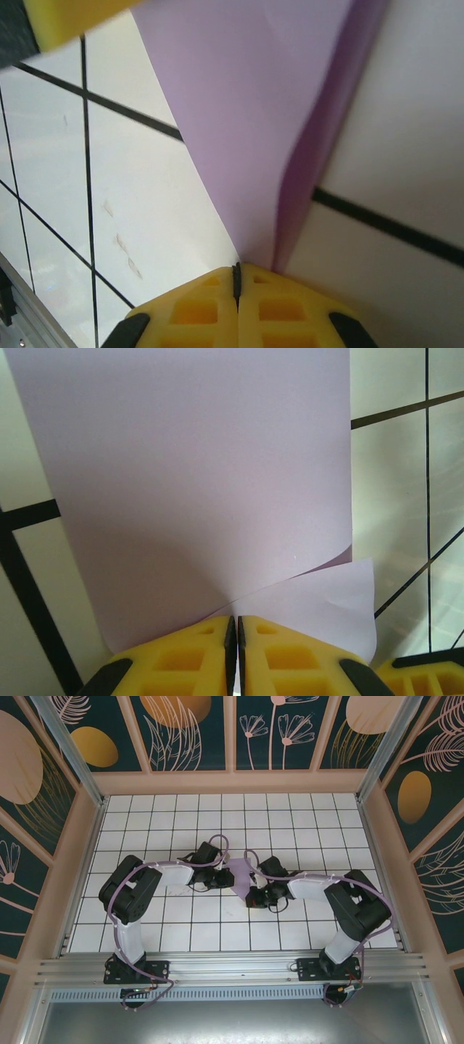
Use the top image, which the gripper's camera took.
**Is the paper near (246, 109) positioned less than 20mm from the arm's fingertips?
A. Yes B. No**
B.

